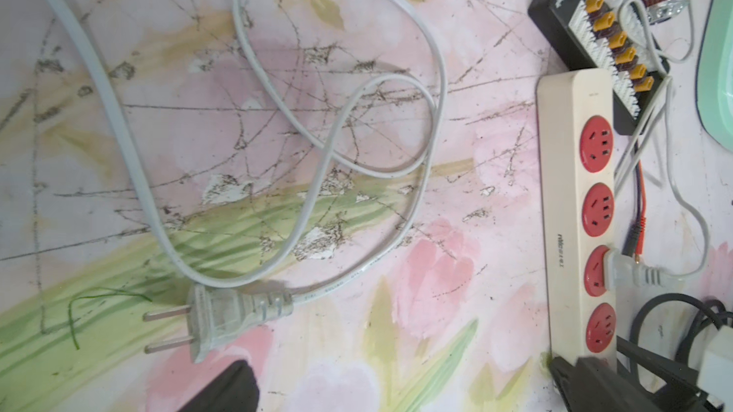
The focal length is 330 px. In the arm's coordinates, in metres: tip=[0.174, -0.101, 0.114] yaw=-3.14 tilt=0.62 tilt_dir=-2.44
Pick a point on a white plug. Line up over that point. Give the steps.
White plug: at (225, 311)
Where the gripper would land: (327, 272)
Error right in the picture ≈ -0.049 m
Error up in the picture ≈ -0.003 m
Picture right, in the arm's axes = (cos(yaw), sin(yaw)) = (cos(-3.14), sin(-3.14)) = (-1.000, -0.002)
Picture up, in the arm's axes = (-sin(yaw), cos(yaw)) = (0.002, -1.000)
Move = error right × picture right + error up × picture up = -0.049 × (-1.000, -0.002) + (-0.003) × (0.002, -1.000) = (0.049, 0.003) m
Target = tip + move = (0.174, -0.101) + (0.049, 0.003) = (0.223, -0.098) m
Distance to move = √(0.049² + 0.003²) = 0.049 m
Lined up before moving (within 0.02 m)? 0.049 ≥ 0.02, so no
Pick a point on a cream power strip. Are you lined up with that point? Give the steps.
Cream power strip: at (575, 95)
Where the gripper would land: (327, 272)
Error right in the picture ≈ 0.158 m
Error up in the picture ≈ 0.099 m
Picture right, in the arm's axes = (cos(yaw), sin(yaw)) = (cos(-3.14), sin(-3.14)) = (-1.000, -0.002)
Picture up, in the arm's axes = (-sin(yaw), cos(yaw)) = (0.002, -1.000)
Move = error right × picture right + error up × picture up = 0.158 × (-1.000, -0.002) + 0.099 × (0.002, -1.000) = (-0.158, -0.099) m
Target = tip + move = (0.174, -0.101) + (-0.158, -0.099) = (0.016, -0.200) m
Distance to move = √((-0.158)² + (-0.099)²) = 0.186 m
Lined up (within 0.02 m)? 0.186 ≥ 0.02, so no
